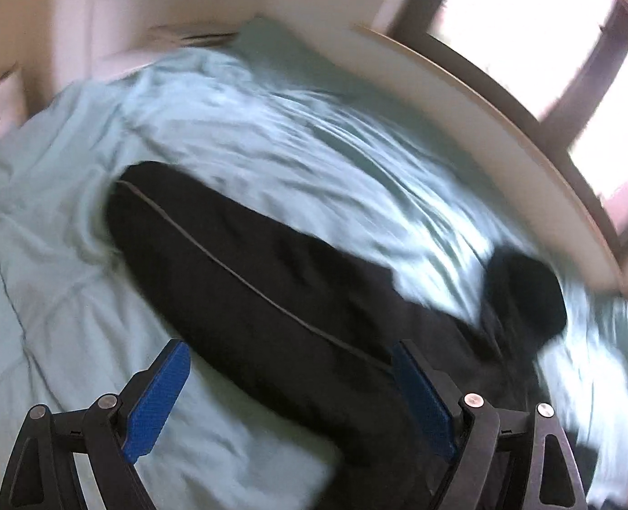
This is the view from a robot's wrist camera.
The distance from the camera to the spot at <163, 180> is 32.9 centimetres.
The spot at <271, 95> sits 58.9 centimetres from the camera.
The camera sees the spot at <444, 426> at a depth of 6.5 centimetres.
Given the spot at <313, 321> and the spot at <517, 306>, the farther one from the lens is the spot at <517, 306>.
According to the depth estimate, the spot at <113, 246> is 26.5 centimetres from the camera.
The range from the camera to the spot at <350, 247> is 40.3 centimetres.
